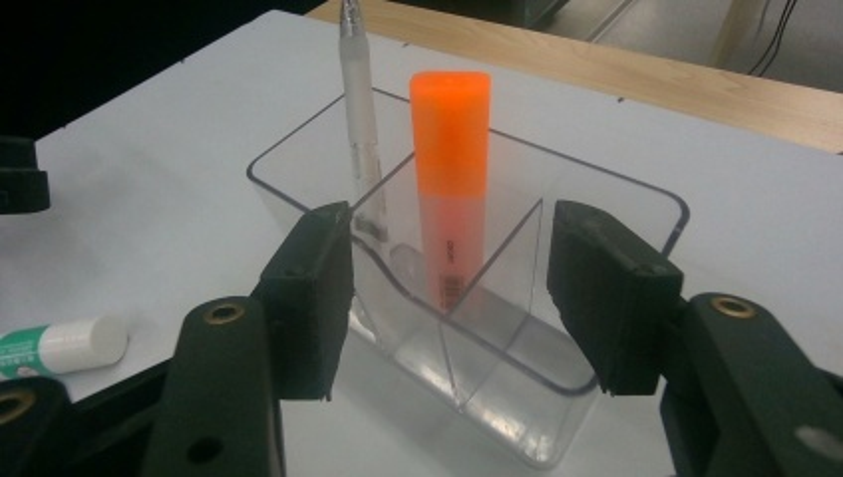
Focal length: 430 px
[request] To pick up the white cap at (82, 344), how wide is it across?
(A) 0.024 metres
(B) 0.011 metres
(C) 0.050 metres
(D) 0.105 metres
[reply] A
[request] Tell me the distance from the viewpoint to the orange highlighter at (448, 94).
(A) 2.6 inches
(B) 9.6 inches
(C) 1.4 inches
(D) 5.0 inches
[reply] D
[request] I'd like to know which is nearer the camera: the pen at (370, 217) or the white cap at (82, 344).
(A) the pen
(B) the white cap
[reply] A
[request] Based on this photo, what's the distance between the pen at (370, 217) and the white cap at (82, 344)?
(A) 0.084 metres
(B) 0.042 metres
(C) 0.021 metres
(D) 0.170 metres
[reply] D
